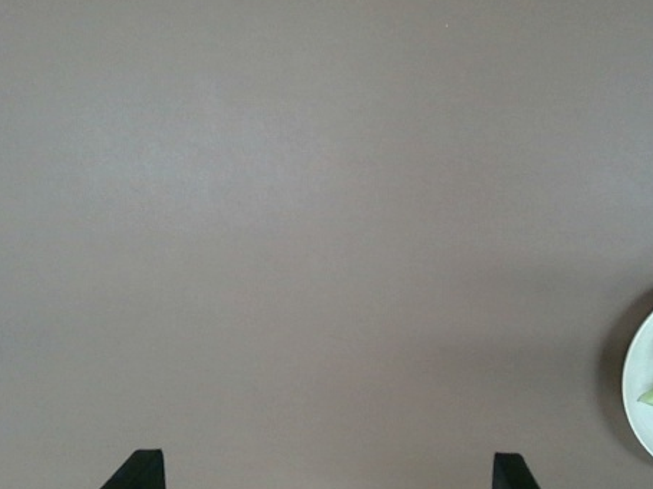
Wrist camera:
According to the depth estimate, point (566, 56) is 22.3 inches from the camera.
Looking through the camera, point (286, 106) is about 23.6 inches away.
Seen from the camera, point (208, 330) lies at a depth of 24.6 inches.
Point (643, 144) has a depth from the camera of 22.2 inches.
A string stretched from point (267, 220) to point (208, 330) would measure 5.5 inches.
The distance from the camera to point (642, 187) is 22.3 inches.
